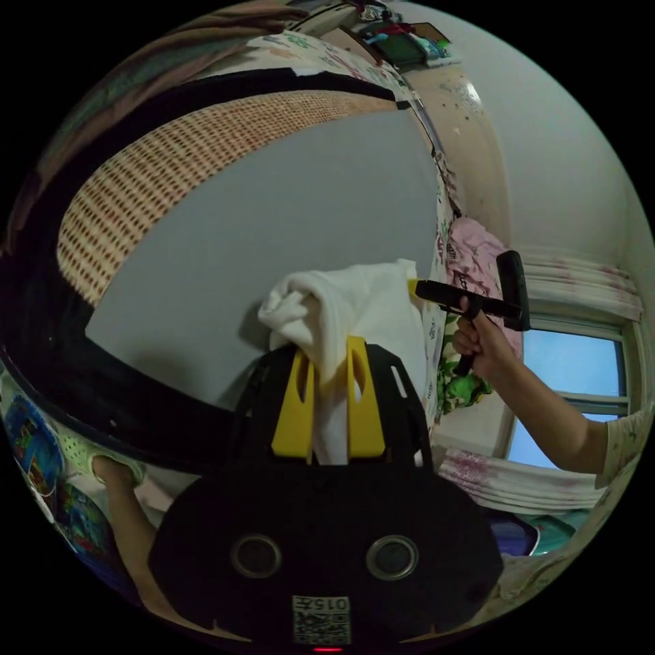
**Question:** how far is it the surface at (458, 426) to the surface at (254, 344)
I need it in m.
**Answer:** ~1.879 meters

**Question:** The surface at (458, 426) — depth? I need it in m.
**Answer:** ~1.356 meters

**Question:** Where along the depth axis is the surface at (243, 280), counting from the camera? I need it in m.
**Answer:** ~0.163 meters

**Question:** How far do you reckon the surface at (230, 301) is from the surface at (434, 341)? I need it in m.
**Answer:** ~0.844 meters

